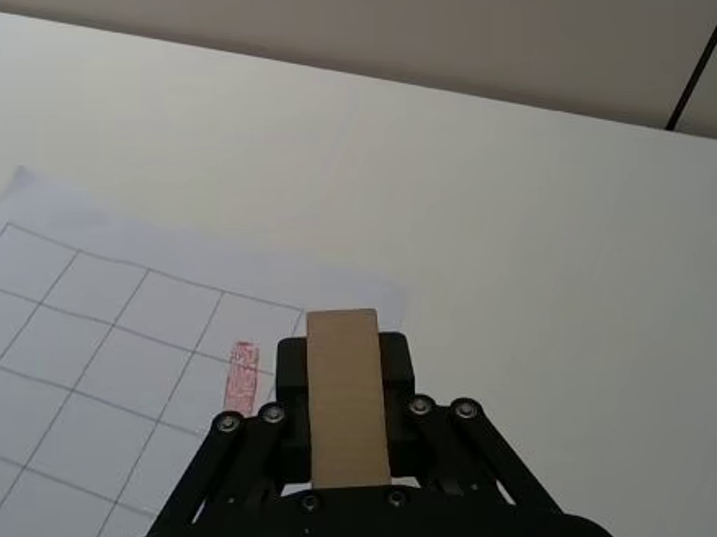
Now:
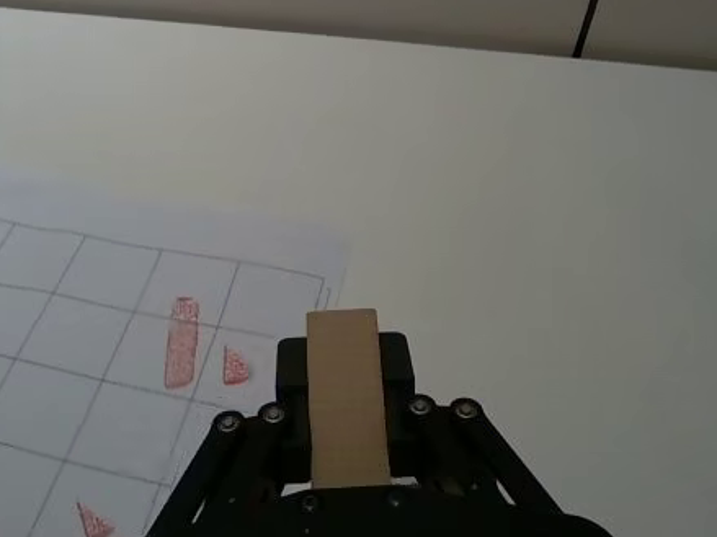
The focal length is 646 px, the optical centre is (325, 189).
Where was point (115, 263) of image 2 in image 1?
[177, 300]
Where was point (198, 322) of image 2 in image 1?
[257, 368]
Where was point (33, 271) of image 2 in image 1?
[95, 301]
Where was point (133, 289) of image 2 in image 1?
[194, 329]
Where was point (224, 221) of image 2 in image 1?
[289, 266]
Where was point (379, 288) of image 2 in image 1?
[446, 351]
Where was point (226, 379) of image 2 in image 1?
hidden
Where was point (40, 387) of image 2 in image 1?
[94, 423]
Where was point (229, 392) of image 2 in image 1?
hidden
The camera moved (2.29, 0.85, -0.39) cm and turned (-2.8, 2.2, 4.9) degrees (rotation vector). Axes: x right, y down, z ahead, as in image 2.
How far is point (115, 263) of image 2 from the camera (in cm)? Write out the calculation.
Same point in image 1: (177, 300)
Lens distortion: small
Corrected for the turn = (177, 300) rotated by (2.8, -2.2, -4.9) degrees = (161, 282)
Shift in x = 161 - 115 = 46 px
Pixels from centre = 161 - 325 = -164 px
Depth = (focal length * move right - pixels from centre * move ahead) / shift = (646 * 2.29 - (-164) * (-0.39)) / 46 = (1479.34 - 63.96) / 46 = 1415.38 / 46 = 30.8 cm
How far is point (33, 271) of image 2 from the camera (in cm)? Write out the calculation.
Same point in image 1: (95, 301)
Lens distortion: small
Corrected for the turn = (95, 301) rotated by (2.8, -2.2, -4.9) degrees = (78, 290)
Shift in x = 78 - 33 = 45 px
Pixels from centre = 78 - 325 = -247 px
Depth = (focal length * move right - pixels from centre * move ahead) / shift = (646 * 2.29 - (-247) * (-0.39)) / 45 = (1479.34 - 96.33) / 45 = 1383.01 / 45 = 30.7 cm
